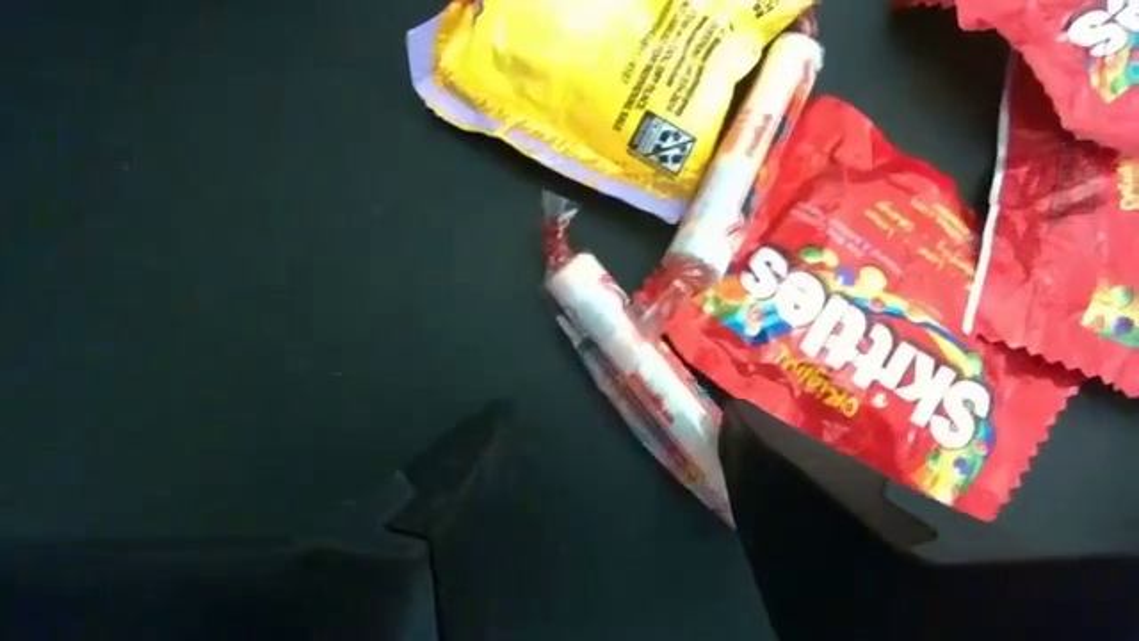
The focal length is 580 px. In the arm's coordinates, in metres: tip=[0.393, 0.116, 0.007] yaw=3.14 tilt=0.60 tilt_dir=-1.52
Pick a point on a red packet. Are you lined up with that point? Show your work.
Red packet: at (821, 332)
Going straight down, the gripper lands at: (631, 422)
Gap right in the picture ≈ 0.039 m
Gap up in the picture ≈ 0.017 m
Picture right, in the arm's axes = (cos(yaw), sin(yaw)) = (cos(3.14), sin(3.14)) = (-1.000, 0.002)
Picture up, in the arm's axes = (-sin(yaw), cos(yaw)) = (-0.002, -1.000)
Move = gap right × picture right + gap up × picture up = 0.039 × (-1.000, 0.002) + 0.017 × (-0.002, -1.000) = (-0.039, -0.017) m
Target = tip + move = (0.393, 0.116) + (-0.039, -0.017) = (0.354, 0.099) m
Length of the move = √((-0.039)² + (-0.017)²) = 0.043 m
Lined up (within 0.02 m)? 0.043 ≥ 0.02, so no
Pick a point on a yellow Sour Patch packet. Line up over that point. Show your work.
Yellow Sour Patch packet: at (595, 81)
Going straight down, the gripper lands at: (631, 422)
Gap right in the picture ≈ -0.006 m
Gap up in the picture ≈ 0.069 m
Picture right, in the arm's axes = (cos(yaw), sin(yaw)) = (cos(3.14), sin(3.14)) = (-1.000, 0.002)
Picture up, in the arm's axes = (-sin(yaw), cos(yaw)) = (-0.002, -1.000)
Move = gap right × picture right + gap up × picture up = -0.006 × (-1.000, 0.002) + 0.069 × (-0.002, -1.000) = (0.006, -0.069) m
Target = tip + move = (0.393, 0.116) + (0.006, -0.069) = (0.399, 0.047) m
Length of the move = √(0.006² + (-0.069)²) = 0.069 m
Lined up already (within 0.02 m)? 0.069 ≥ 0.02, so no
